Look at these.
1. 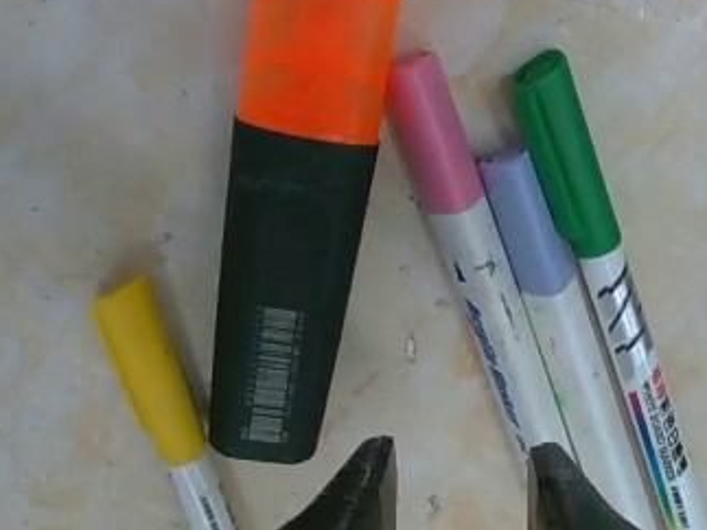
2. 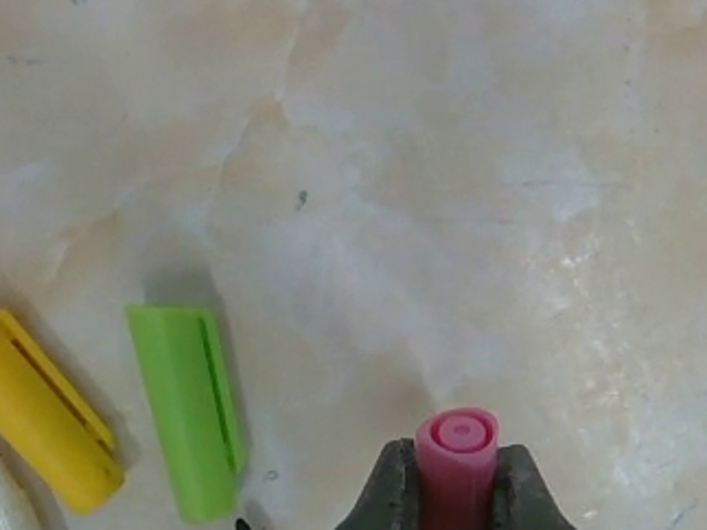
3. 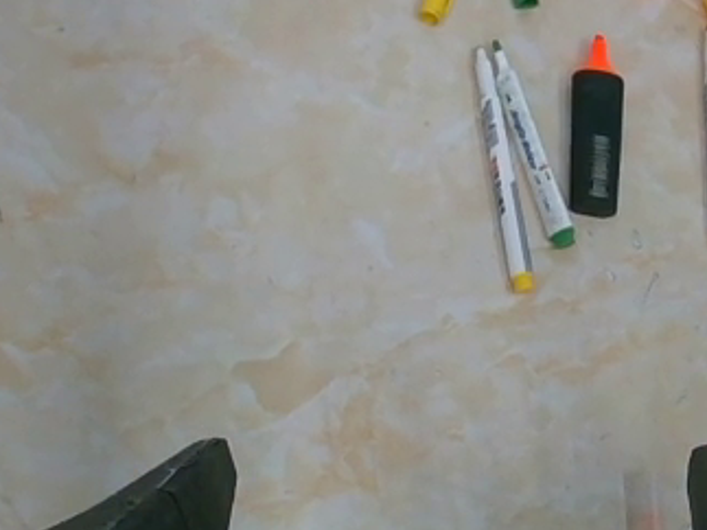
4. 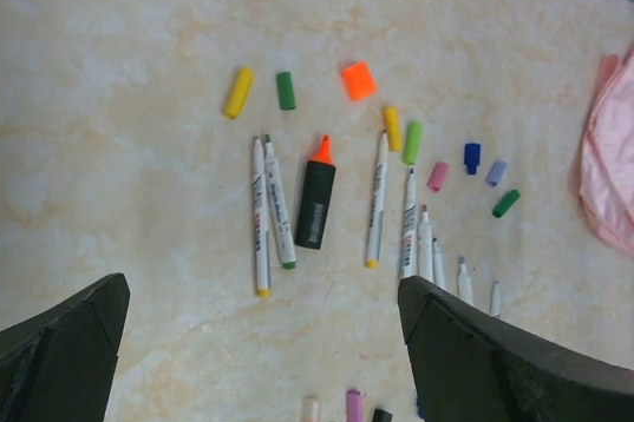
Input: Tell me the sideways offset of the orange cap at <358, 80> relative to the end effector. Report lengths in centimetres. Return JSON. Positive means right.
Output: {"right_cm": 8.3}
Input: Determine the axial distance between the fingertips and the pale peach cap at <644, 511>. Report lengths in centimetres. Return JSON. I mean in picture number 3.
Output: {"value_cm": 11.9}
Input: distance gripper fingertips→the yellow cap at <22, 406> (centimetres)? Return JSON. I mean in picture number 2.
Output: {"value_cm": 7.9}
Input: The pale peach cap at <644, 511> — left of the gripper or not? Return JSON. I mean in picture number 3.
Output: {"value": false}
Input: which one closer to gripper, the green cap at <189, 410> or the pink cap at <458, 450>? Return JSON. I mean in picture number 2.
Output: {"value": "pink cap"}
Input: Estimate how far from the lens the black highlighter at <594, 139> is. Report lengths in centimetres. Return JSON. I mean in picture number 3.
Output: {"value_cm": 42.2}
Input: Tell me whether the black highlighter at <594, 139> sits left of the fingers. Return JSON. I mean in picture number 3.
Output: {"value": false}
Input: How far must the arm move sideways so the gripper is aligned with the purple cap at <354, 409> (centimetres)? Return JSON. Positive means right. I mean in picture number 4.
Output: {"right_cm": 8.1}
